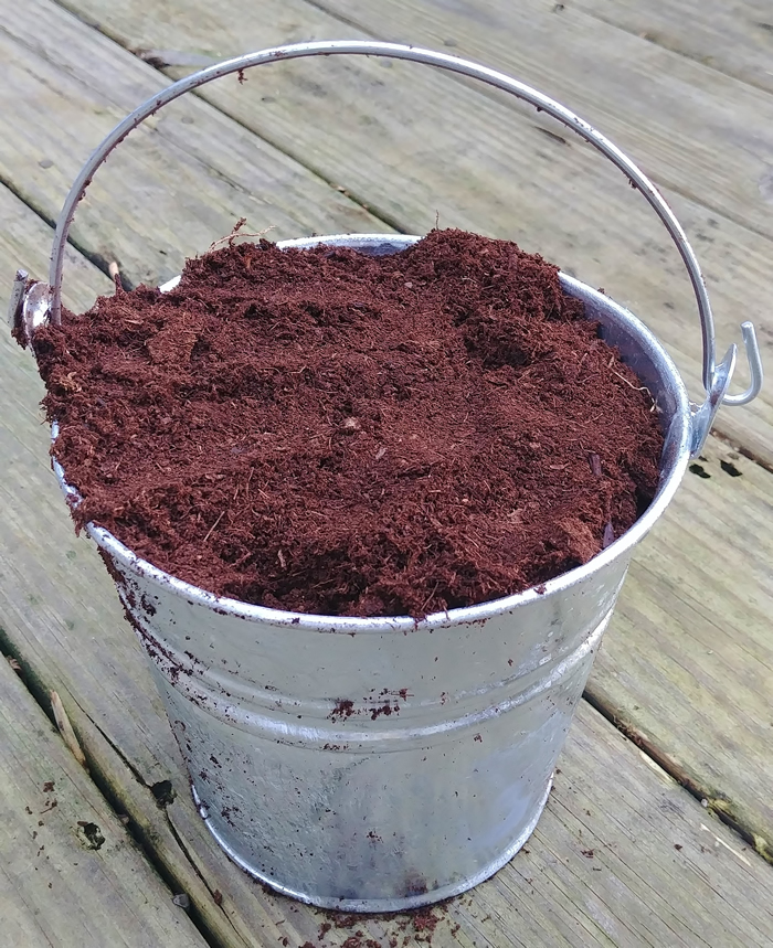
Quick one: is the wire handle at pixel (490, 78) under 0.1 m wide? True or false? False
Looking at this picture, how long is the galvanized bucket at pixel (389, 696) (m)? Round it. About 0.23 m
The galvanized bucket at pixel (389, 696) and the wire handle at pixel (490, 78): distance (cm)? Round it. About 16 cm
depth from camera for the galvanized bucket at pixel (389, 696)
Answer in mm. About 376 mm
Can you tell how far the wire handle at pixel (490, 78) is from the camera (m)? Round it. About 0.39 m
